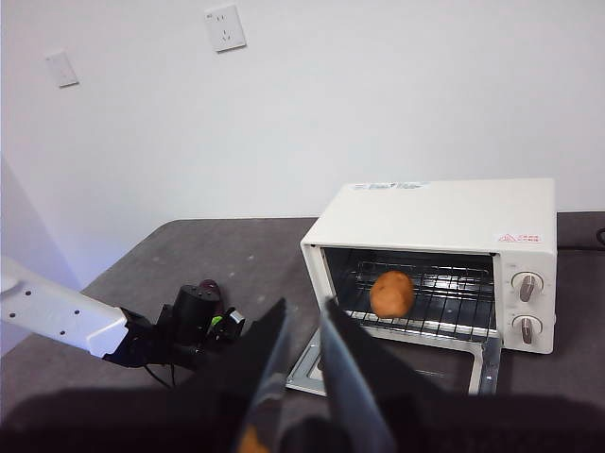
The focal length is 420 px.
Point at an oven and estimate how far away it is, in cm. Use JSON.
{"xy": [474, 243], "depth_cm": 57.3}
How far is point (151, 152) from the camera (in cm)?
125.4
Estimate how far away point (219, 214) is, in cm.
129.9
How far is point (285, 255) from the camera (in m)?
1.036
